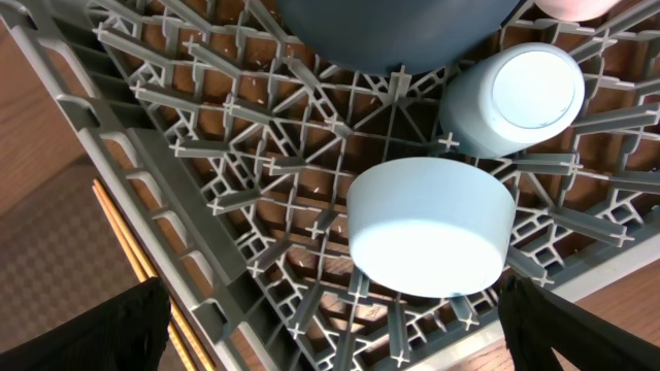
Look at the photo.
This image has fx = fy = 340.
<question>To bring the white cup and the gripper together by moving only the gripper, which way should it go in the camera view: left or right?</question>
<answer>right</answer>
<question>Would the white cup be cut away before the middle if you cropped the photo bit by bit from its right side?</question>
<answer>yes</answer>
